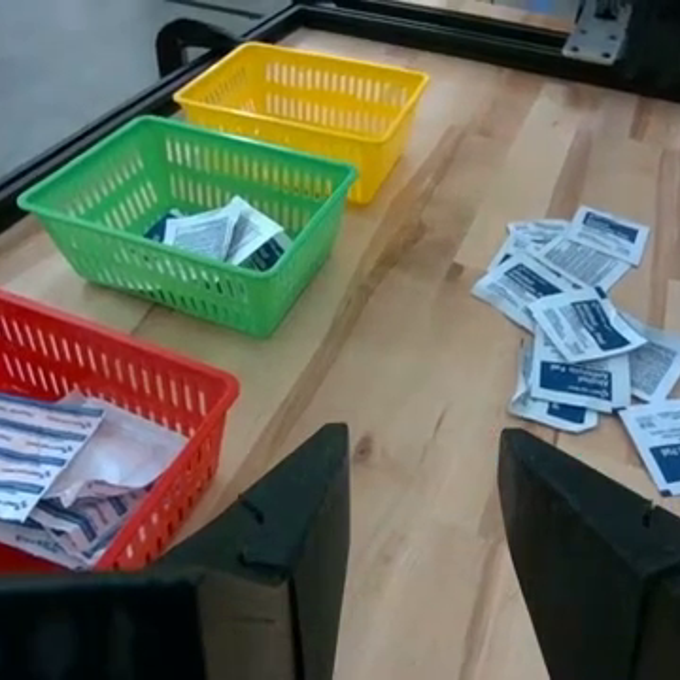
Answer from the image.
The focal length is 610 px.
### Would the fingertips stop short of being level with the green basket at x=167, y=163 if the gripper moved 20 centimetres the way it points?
Yes

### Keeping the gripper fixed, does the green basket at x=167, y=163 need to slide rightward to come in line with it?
Yes

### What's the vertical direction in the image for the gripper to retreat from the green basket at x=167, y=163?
Down

